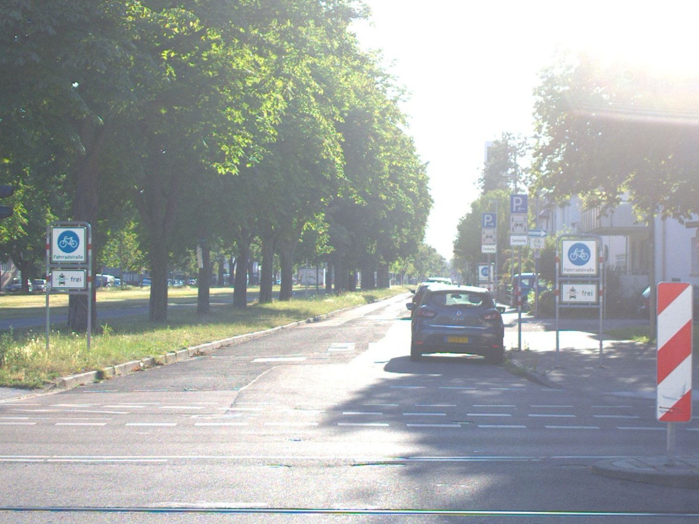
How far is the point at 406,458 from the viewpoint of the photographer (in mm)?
13612

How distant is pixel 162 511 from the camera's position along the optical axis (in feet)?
33.4

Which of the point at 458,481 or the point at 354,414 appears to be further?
the point at 354,414

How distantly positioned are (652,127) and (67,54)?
12.8 metres

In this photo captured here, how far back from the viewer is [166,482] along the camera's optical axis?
1159 centimetres

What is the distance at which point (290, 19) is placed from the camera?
3575cm

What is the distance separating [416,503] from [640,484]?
1.79 m

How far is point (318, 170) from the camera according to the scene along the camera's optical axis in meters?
59.8

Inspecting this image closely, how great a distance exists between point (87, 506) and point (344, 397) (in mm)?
10560

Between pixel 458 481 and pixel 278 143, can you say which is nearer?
pixel 458 481

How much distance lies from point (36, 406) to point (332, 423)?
4190 mm

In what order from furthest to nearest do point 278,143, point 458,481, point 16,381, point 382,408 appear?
point 278,143, point 16,381, point 382,408, point 458,481

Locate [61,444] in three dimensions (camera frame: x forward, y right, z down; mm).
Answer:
(14589, -2578, 1623)

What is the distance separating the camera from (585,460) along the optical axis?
1346 centimetres

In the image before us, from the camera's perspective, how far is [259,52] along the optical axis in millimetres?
41483

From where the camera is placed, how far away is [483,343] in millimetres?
30015

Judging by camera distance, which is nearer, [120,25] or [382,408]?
[382,408]

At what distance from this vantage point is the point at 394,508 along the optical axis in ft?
33.9

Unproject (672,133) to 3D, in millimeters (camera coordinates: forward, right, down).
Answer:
(34047, 6713, -2661)

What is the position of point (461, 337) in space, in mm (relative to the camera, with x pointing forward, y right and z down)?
(29802, 2032, 1365)

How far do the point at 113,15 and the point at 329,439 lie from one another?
476 inches

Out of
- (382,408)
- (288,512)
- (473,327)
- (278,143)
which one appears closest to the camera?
(288,512)

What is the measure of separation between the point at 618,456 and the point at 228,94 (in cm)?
2855
